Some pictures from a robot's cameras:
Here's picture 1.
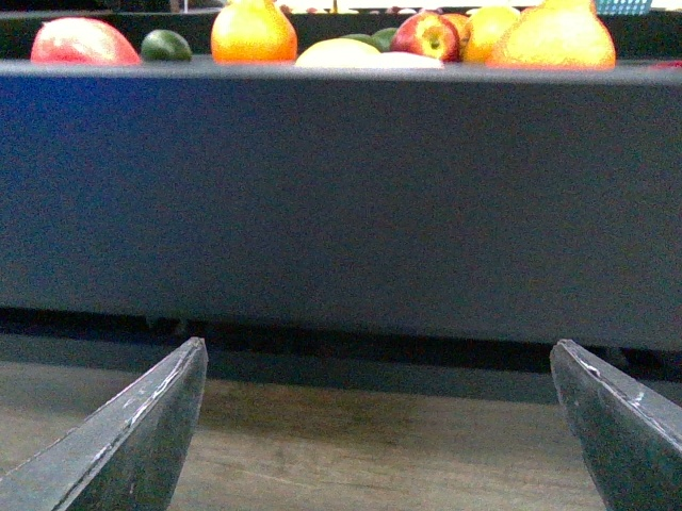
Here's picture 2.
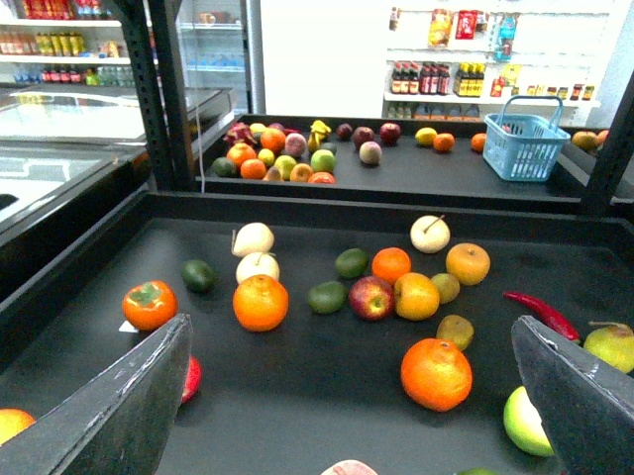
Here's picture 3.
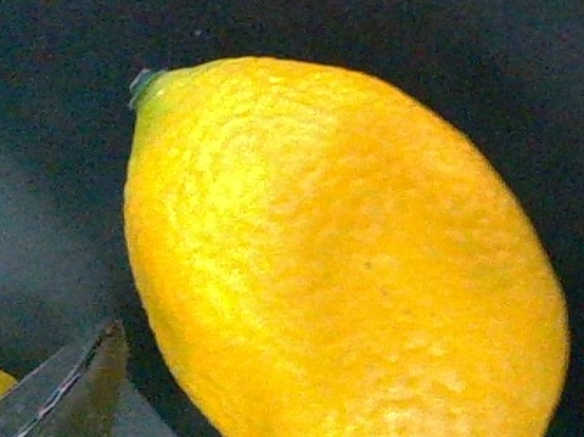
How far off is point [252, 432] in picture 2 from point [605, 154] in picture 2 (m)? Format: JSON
{"result_m": 0.943}
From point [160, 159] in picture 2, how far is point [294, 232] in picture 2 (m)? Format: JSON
{"result_m": 0.385}
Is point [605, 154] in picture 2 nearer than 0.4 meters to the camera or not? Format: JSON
{"result": false}
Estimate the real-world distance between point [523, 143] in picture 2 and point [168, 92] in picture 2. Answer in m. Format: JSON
{"result_m": 1.035}
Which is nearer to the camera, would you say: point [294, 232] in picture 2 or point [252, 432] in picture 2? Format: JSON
{"result": "point [252, 432] in picture 2"}
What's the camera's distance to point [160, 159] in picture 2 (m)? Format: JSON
{"result_m": 0.993}
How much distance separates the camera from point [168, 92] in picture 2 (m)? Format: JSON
{"result_m": 0.947}
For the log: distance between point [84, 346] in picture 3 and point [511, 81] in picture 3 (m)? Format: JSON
{"result_m": 0.121}
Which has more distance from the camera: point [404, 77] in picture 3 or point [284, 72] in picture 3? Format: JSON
{"result": "point [404, 77] in picture 3"}
